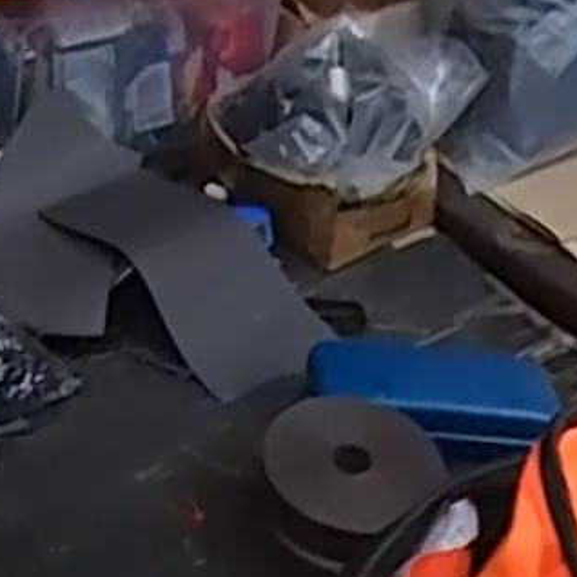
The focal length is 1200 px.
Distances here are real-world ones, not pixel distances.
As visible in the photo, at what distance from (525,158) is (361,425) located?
1.214 feet

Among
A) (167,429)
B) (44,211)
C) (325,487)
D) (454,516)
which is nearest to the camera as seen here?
(454,516)

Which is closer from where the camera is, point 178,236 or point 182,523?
point 182,523

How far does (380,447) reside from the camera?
67.1 cm

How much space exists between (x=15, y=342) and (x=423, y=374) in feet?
0.851

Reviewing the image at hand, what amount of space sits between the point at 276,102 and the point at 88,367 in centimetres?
23.5

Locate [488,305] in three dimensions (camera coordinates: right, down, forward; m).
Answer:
(0.143, 0.012, 0.885)

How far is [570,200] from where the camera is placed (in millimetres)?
965

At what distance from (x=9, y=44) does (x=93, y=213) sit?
0.134m

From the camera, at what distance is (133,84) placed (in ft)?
2.984

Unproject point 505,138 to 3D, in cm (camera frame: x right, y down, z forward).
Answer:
(16.9, -11.8, 95.8)

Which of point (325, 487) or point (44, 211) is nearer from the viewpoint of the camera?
point (325, 487)

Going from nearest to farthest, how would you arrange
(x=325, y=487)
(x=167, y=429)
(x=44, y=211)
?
1. (x=325, y=487)
2. (x=167, y=429)
3. (x=44, y=211)

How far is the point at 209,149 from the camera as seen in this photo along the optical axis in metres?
0.928

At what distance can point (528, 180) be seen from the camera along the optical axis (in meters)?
0.964

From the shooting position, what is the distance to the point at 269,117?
0.849 meters

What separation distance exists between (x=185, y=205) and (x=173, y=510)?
27.0 centimetres

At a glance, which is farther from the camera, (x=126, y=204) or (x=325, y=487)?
(x=126, y=204)

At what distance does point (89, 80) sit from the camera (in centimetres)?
88.6

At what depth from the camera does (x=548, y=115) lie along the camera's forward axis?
96.0 centimetres

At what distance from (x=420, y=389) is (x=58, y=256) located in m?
0.255

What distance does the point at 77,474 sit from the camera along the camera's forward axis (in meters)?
0.698

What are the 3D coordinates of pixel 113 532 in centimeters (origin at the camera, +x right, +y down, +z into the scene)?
(-9.8, 13.6, 67.4)
